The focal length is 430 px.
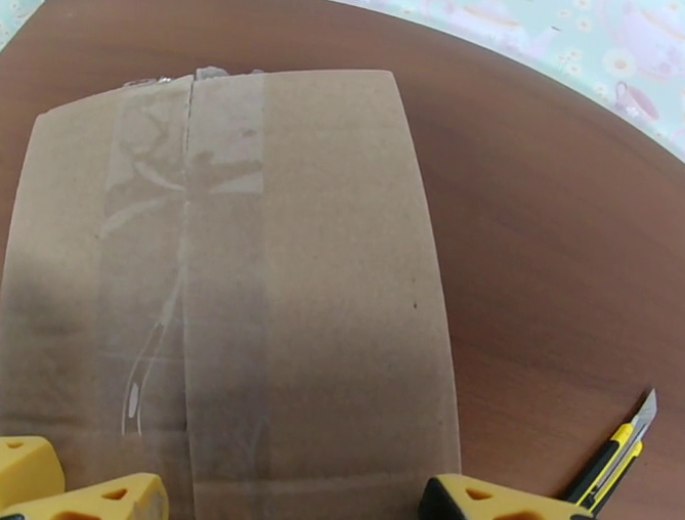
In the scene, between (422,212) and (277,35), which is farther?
(277,35)

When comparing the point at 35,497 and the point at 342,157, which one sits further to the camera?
the point at 342,157

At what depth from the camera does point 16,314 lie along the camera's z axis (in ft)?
0.336

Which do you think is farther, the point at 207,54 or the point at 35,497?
the point at 207,54

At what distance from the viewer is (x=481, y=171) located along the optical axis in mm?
309

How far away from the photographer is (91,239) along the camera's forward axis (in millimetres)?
111

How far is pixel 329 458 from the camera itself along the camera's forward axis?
0.094 metres

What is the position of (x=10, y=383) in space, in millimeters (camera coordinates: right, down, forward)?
(-99, 37, 96)

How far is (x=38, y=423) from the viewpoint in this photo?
0.306 feet

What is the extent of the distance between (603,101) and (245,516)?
0.492 m

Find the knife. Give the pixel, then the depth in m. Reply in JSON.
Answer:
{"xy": [613, 455], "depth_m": 0.232}

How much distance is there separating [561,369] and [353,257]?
229 millimetres

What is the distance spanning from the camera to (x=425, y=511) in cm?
8.8

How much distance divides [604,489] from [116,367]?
30.8 centimetres

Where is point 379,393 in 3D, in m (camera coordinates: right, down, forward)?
(0.009, 0.032, 0.099)

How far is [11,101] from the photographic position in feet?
1.060

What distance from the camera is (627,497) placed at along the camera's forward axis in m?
0.232

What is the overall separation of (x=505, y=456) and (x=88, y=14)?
0.584 m
